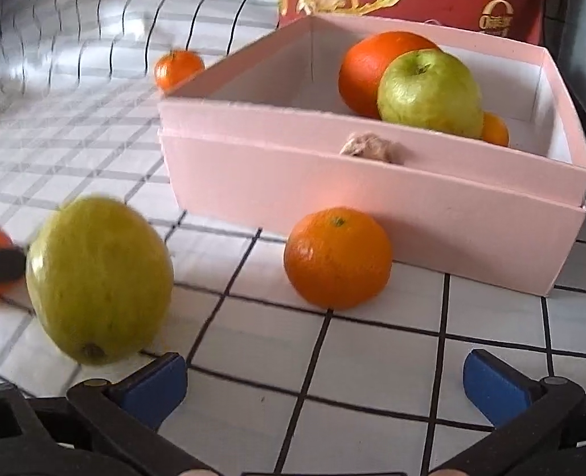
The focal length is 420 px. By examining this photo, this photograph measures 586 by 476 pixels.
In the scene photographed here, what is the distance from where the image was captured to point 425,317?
0.552ft

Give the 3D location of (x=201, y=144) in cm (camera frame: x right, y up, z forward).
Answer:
(-4.3, 4.4, 19.6)

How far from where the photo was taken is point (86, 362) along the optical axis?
0.139 metres

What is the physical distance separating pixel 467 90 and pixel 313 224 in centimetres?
11.2

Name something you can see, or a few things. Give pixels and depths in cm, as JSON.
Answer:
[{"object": "small mandarin", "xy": [496, 131], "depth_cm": 23.4}, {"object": "pink box", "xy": [376, 196], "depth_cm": 17.4}, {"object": "green fruit", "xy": [429, 94], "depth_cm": 19.7}, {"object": "loose mandarin", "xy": [337, 258], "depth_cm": 15.6}, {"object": "large yellow-green guava", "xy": [99, 279], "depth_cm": 13.1}]

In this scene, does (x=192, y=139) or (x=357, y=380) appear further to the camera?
(x=192, y=139)

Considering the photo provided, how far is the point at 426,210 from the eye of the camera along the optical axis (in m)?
0.168

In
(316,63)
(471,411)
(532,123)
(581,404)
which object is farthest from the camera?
(316,63)

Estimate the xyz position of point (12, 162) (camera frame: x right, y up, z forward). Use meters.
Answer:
(-0.253, 0.069, 0.317)

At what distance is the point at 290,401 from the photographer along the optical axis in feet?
0.476

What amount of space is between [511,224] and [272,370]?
11.0 cm

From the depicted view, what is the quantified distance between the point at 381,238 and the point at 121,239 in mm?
97

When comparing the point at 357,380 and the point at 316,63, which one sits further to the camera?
the point at 316,63

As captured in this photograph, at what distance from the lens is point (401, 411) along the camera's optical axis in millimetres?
138

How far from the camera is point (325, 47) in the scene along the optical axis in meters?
0.325

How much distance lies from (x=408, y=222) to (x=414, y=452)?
3.68 inches

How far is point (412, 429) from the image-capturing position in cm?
13.2

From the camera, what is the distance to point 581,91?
0.836 feet
